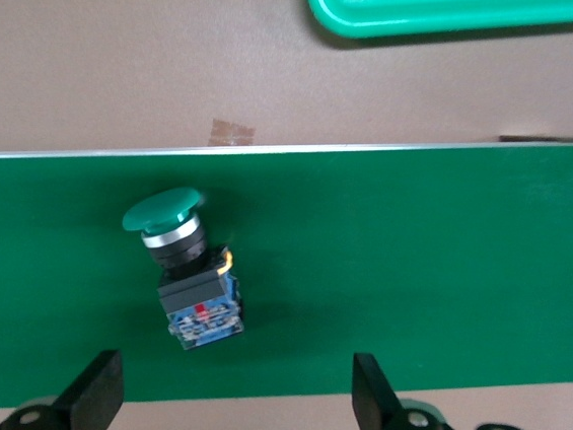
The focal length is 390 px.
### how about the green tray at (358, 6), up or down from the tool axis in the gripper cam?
That's a move up.

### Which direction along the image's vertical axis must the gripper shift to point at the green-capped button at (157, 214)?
Head up to aim at the green-capped button at (157, 214).

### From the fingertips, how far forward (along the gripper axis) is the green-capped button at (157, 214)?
30 mm in the pointing direction.

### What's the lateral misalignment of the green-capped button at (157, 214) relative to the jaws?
Should be 41 mm to the left.

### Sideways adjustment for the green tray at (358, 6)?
Around 70 mm to the right.

